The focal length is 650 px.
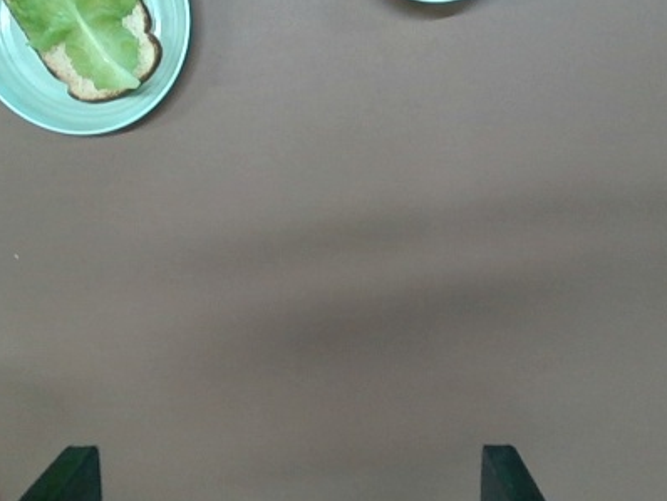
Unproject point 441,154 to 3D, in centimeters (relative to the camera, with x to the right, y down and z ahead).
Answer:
(9.6, -8.5, 57.4)

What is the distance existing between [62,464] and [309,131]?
0.462 meters

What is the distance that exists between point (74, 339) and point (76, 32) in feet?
0.956

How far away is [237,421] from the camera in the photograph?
0.649 metres

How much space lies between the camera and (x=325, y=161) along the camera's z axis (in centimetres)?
58.2

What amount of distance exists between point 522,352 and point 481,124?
21.7 cm

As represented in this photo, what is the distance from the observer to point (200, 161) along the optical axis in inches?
23.15

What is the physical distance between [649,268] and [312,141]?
327 mm

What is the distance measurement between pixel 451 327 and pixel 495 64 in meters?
0.242

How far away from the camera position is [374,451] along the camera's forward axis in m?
0.648

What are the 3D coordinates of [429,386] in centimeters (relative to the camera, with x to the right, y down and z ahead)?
(9.2, 12.9, 62.8)

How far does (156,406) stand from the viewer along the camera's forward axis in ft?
2.133

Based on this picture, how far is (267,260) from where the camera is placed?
1.991 feet

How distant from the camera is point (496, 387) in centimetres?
62.4

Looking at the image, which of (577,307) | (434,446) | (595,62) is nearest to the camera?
(595,62)

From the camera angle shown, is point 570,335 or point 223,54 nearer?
point 223,54

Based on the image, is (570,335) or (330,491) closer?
(570,335)

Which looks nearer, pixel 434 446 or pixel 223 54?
pixel 223 54

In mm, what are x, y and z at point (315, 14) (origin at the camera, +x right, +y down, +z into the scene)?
(-15, -205, 551)

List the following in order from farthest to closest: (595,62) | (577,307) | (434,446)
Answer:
(434,446) > (577,307) > (595,62)

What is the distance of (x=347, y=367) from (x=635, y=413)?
0.277m

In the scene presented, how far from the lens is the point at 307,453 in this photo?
2.141ft

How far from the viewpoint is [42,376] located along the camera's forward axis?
650 mm
